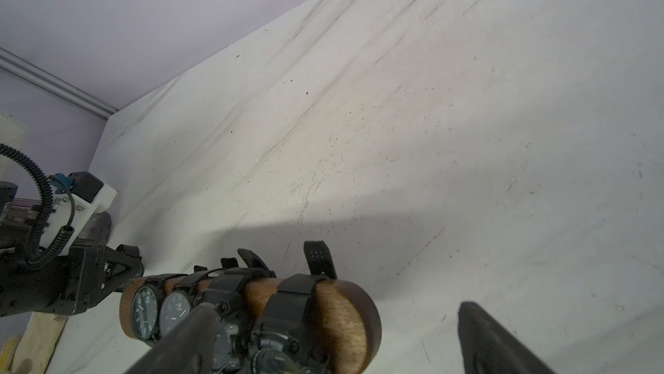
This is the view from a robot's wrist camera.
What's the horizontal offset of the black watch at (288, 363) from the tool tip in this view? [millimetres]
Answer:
It comes to 25 mm left.
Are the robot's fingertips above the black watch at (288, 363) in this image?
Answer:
Yes.
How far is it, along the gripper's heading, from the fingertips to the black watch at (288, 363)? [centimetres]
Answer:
That'd be 2.3 cm.
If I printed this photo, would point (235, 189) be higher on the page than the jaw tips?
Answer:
Yes.
